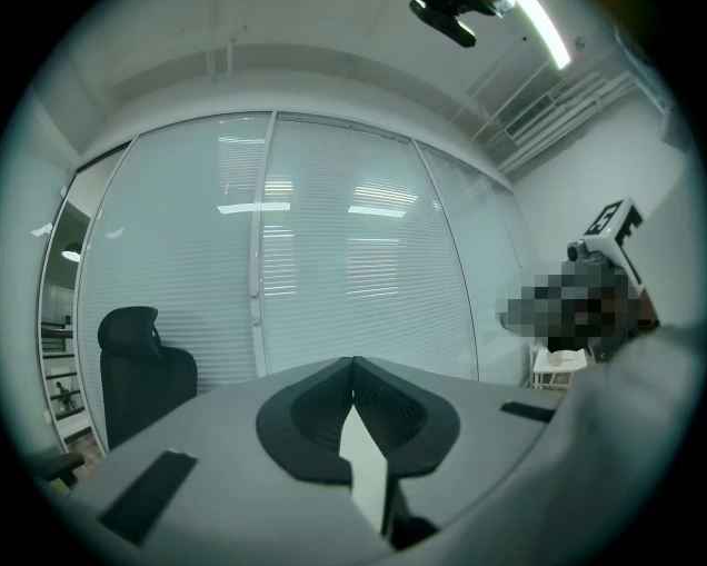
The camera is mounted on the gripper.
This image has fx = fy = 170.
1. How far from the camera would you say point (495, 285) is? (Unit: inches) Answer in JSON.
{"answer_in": 40.5}
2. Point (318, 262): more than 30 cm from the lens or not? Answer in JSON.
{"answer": true}
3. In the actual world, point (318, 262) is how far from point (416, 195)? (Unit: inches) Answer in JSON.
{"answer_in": 29.9}
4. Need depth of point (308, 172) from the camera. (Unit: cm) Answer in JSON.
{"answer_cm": 73.2}
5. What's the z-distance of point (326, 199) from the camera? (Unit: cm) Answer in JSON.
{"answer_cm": 73.0}
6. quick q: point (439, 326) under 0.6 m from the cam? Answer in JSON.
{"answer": false}
